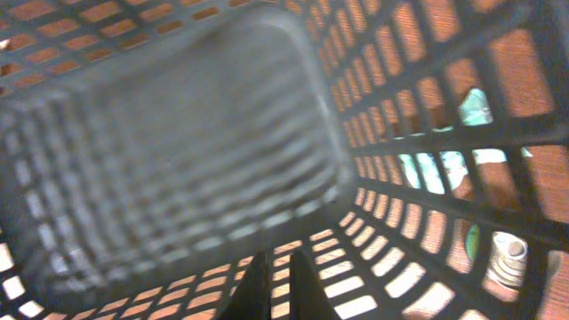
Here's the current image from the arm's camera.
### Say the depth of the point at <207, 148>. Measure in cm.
29.6

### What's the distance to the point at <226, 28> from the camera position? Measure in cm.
28.8

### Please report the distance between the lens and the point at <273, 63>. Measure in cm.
29.1

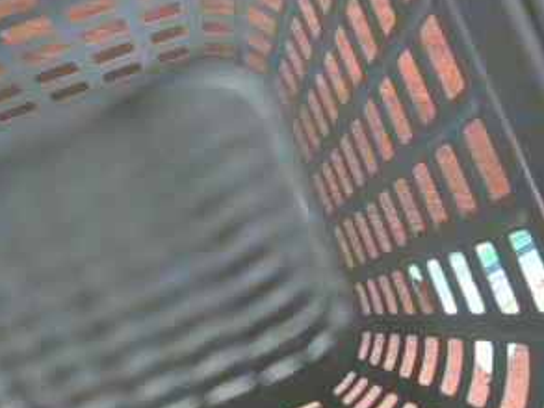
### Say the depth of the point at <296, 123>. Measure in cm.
37.8

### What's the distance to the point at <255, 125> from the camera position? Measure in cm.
39.9

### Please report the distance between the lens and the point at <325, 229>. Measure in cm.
38.6

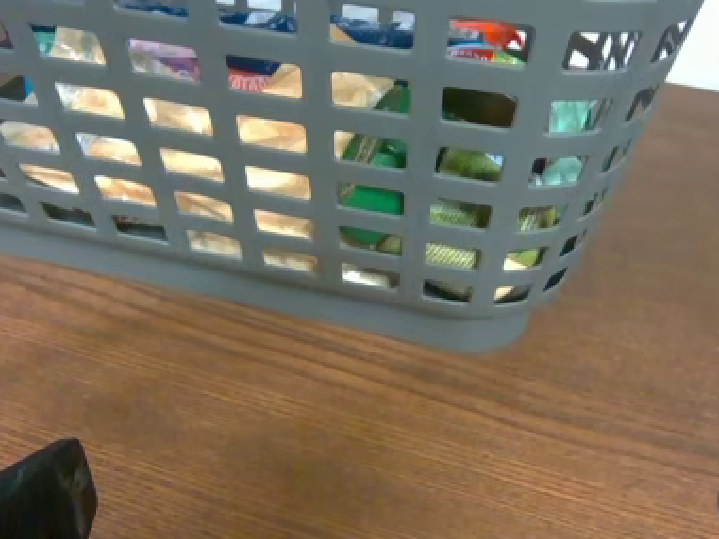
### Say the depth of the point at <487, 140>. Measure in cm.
19.9

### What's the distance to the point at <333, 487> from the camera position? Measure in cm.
25.3

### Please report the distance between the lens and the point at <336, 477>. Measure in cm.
25.6

